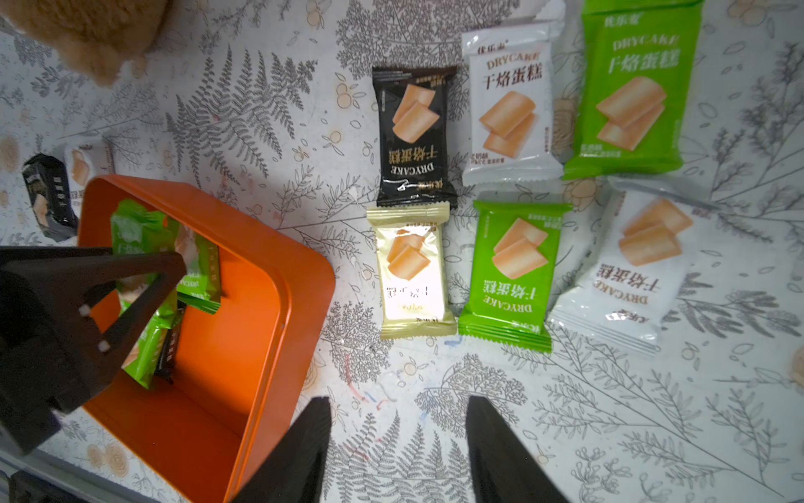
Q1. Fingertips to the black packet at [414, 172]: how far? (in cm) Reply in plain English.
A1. Straight-line range from the fingertips to the black packet at [414, 172]: 12.5 centimetres.

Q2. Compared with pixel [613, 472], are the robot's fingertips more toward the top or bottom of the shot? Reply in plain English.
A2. The robot's fingertips are closer to the top edge than pixel [613, 472].

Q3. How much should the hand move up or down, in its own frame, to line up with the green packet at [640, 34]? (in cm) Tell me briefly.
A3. It's 11.5 centimetres up in the gripper's frame.

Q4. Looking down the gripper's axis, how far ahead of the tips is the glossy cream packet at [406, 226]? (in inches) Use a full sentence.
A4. Ignoring sideways offset, the glossy cream packet at [406, 226] is ahead of the fingertips along the tool axis by 4.0 inches.

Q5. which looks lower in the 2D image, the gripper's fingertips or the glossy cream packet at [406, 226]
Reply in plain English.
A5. In the 2D image, the gripper's fingertips appear lower than the glossy cream packet at [406, 226].

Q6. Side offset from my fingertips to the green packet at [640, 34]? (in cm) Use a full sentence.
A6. The lateral offset of the green packet at [640, 34] from the gripper fingertips is 11.7 centimetres right.

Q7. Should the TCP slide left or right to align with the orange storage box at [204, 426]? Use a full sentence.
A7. To grasp the orange storage box at [204, 426], the jaws have to slide left.

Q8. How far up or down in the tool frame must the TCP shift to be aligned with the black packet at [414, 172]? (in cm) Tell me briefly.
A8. Shift 5.1 centimetres up.

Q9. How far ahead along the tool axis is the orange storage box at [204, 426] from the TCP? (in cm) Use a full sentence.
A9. Along the tool axis, the orange storage box at [204, 426] sits beyond the tool tip by 9.8 centimetres.

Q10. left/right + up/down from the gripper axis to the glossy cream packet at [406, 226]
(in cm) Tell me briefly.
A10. Move 0.4 centimetres right and 2.2 centimetres up.

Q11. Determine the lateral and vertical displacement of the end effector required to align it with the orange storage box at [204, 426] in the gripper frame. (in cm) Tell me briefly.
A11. You'd move 17.7 centimetres left and 15.9 centimetres down.

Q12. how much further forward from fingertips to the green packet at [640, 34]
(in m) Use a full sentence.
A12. The forward distance from the fingertips along the approach axis to the green packet at [640, 34] is 0.105 metres.

